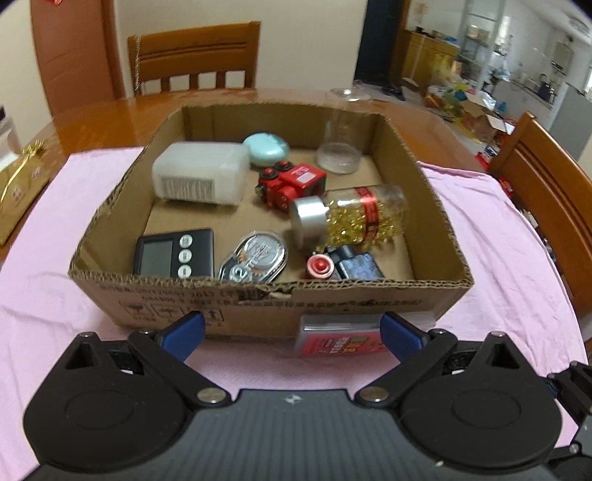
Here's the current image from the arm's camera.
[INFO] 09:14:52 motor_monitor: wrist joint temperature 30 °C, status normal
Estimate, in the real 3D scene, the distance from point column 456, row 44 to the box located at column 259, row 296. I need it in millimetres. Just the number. 4184
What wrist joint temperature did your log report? 30 °C
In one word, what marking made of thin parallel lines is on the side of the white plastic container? Barcode
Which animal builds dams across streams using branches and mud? The beaver
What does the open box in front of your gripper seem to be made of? Brown corrugated cardboard
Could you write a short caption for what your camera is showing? An open box of small household items and toys sits on a cloth-covered wooden table.
